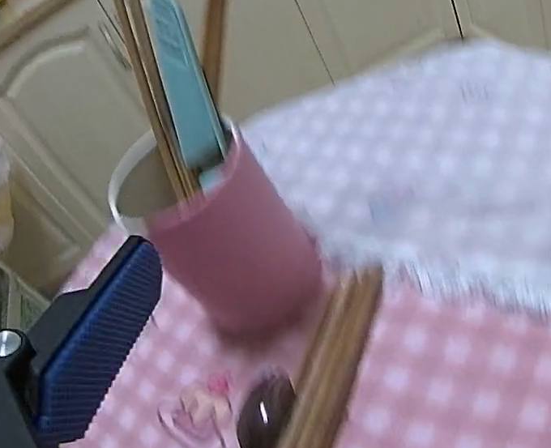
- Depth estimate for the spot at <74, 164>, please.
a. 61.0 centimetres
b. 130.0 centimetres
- b
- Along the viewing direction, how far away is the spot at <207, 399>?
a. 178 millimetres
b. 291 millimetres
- b
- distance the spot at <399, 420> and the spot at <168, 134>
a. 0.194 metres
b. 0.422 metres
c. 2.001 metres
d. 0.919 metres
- a
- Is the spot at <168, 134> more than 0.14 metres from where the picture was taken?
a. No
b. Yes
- b
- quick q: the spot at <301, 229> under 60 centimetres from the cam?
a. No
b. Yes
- b
